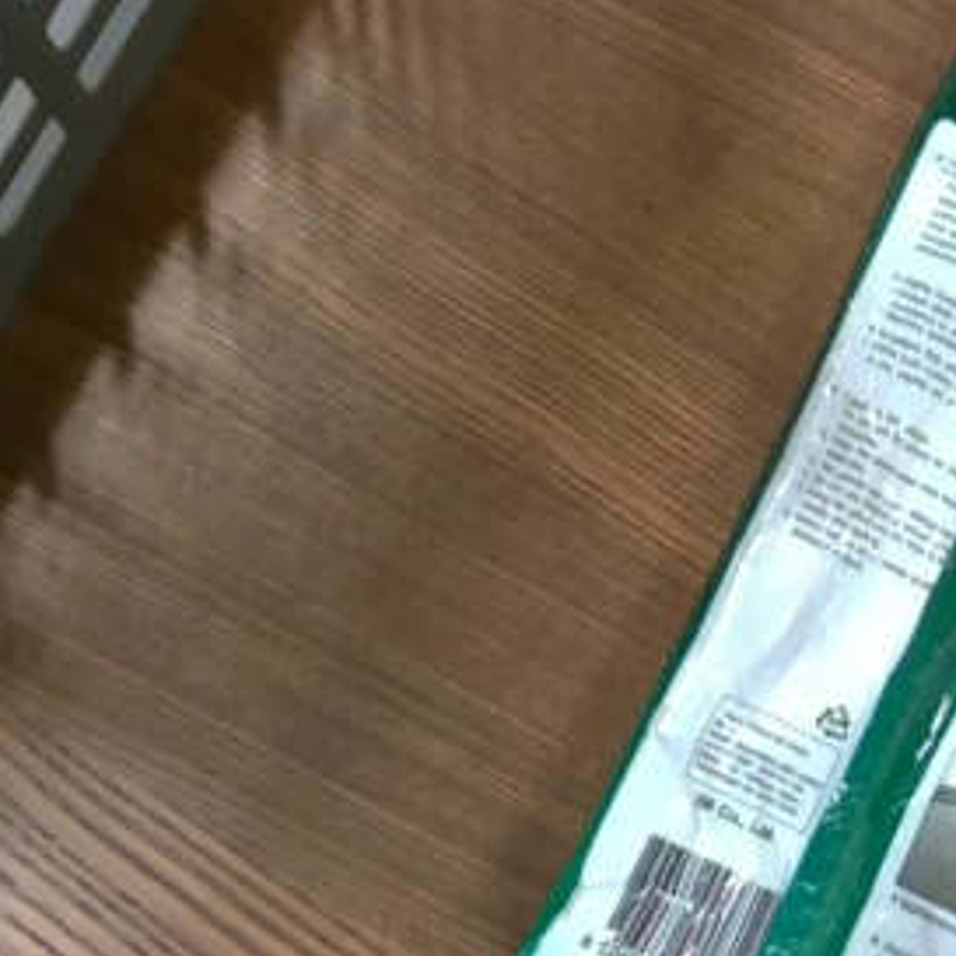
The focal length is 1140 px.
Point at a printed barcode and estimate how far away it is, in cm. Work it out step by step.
Position in the image: (691, 915)
Opposite edges: (625, 892), (754, 954)
Span in the image = sqrt((754 - 625)^2 + (954 - 892)^2) = 143 px
Actual span: about 3.5 cm
Distance from the camera = focal length * actual span / span in the image = 1140 * 3.5 / 143 = 27.9 cm
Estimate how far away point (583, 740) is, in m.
0.287
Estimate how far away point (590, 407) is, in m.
0.292
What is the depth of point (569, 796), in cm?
28.6
